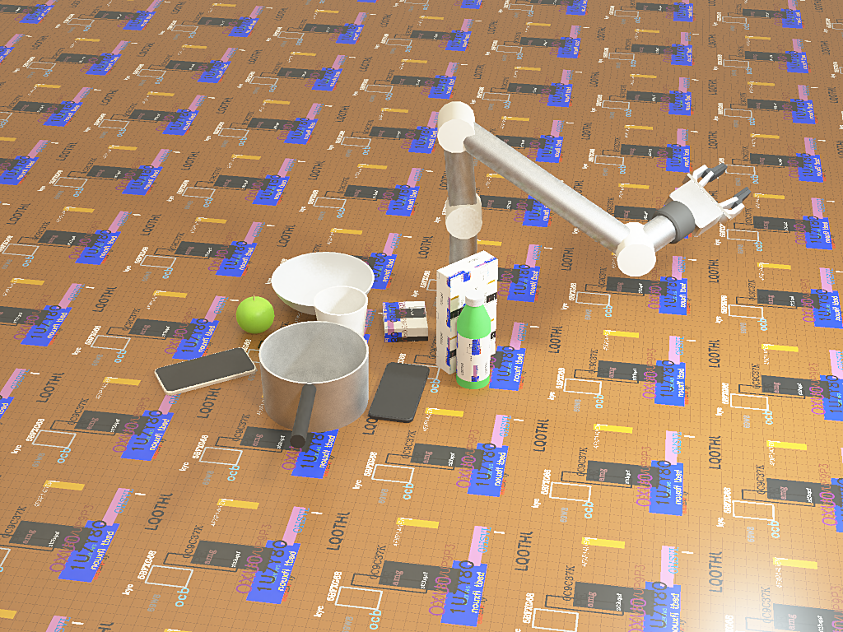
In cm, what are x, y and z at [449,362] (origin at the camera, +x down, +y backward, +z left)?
(7.5, -241.5, -4.5)

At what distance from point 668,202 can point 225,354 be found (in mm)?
761

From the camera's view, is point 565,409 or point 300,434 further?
point 565,409

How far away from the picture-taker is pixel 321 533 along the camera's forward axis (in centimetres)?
210.9

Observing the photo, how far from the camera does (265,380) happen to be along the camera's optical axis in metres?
2.296

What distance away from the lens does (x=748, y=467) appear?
223.0 cm

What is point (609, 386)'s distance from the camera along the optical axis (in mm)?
2401

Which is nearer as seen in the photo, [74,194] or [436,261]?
[436,261]

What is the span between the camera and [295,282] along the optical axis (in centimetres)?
263.3

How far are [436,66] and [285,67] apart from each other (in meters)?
0.348

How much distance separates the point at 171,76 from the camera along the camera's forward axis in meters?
3.390

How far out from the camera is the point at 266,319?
249.8 cm

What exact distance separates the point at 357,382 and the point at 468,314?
0.203 metres

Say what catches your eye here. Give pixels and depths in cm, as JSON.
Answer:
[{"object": "bottle", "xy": [473, 342], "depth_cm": 234.4}]

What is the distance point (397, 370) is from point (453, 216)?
10.56 inches

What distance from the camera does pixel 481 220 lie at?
244.2cm

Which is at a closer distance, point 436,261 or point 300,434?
point 300,434

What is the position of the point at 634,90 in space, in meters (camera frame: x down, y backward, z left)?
(-0.504, -3.331, -0.475)
